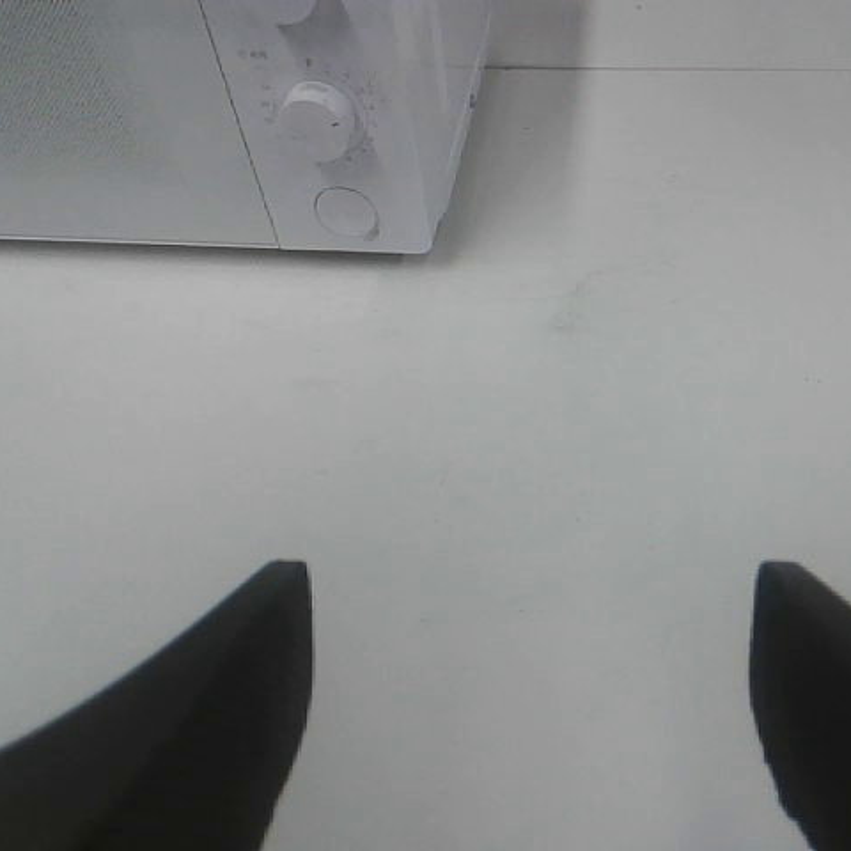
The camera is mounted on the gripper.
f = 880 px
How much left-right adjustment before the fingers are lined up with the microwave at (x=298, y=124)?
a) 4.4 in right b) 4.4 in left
b
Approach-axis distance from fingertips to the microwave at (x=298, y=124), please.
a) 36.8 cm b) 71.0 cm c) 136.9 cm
a
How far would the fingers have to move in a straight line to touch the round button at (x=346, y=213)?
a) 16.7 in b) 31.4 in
a
